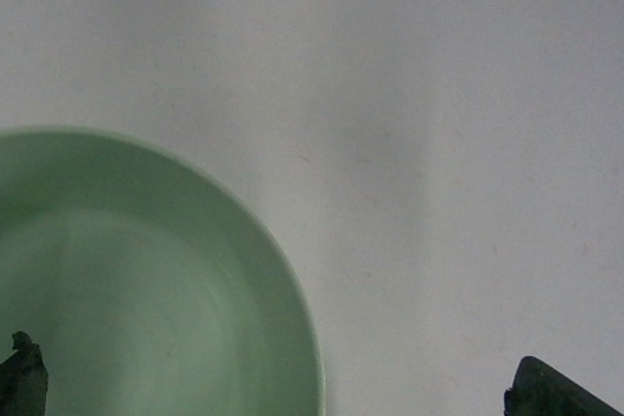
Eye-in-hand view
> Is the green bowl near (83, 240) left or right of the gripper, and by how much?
Left by 5.3 centimeters.
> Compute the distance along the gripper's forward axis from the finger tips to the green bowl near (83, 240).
6.1 centimeters.
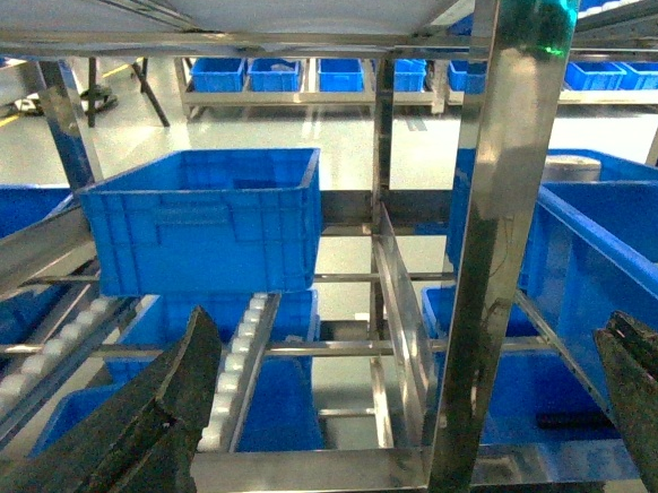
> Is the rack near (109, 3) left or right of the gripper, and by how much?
Left by 17.3 centimeters.
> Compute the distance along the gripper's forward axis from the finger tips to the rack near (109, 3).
24.0 centimeters.
